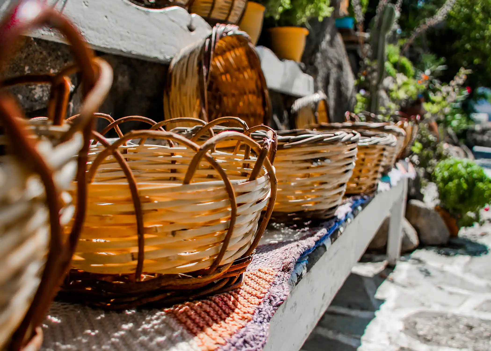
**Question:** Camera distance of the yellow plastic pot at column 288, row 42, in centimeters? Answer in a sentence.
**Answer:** The camera sees the yellow plastic pot at column 288, row 42 at a depth of 242.0 centimeters.

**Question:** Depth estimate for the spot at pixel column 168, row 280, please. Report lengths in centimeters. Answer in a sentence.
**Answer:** The spot at pixel column 168, row 280 appears at a camera distance of 96.3 centimeters.

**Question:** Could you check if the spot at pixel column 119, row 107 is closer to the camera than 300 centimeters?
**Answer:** Yep

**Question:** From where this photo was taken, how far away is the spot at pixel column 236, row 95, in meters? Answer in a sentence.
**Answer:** The z-distance from the camera to the spot at pixel column 236, row 95 is 1.817 meters.

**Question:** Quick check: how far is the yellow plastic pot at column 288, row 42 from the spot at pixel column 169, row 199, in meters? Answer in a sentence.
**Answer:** Measured point to point, the yellow plastic pot at column 288, row 42 and the spot at pixel column 169, row 199 are 1.659 meters apart.

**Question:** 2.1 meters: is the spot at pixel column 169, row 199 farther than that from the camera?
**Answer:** Nope

